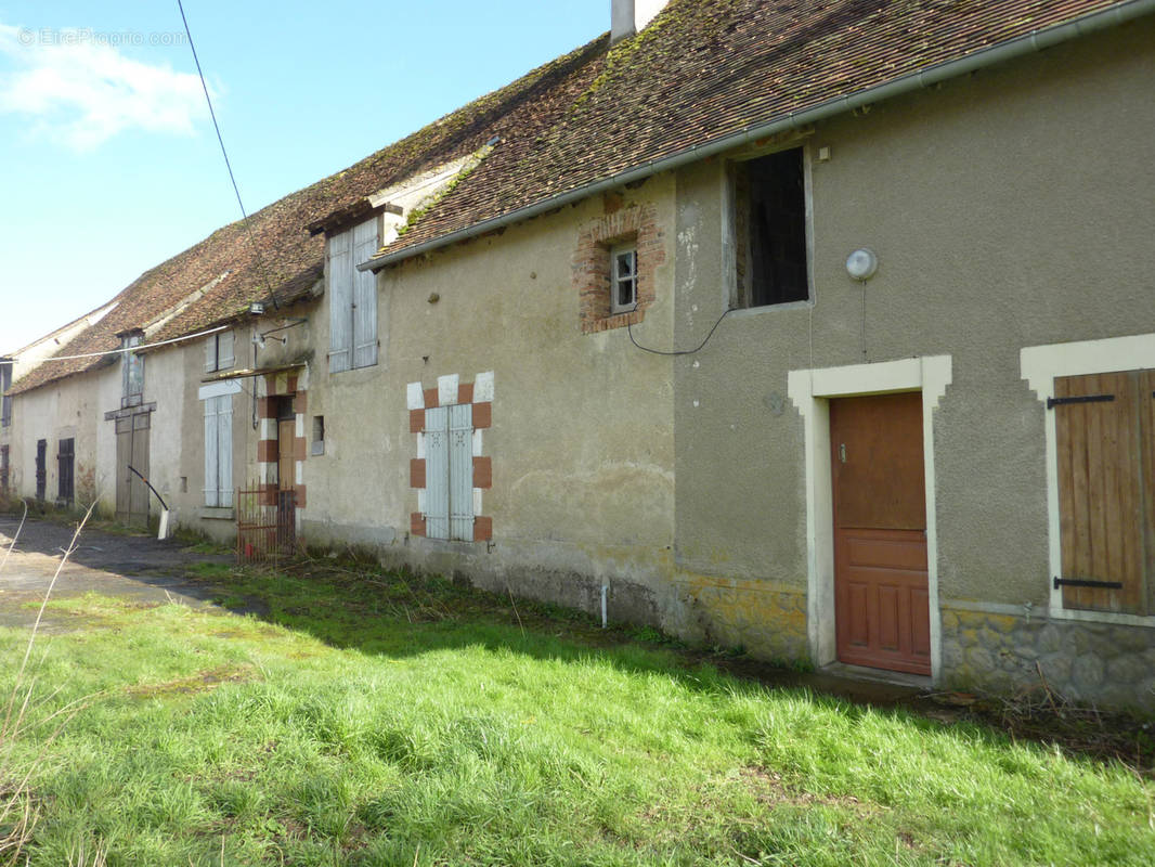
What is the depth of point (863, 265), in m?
5.730
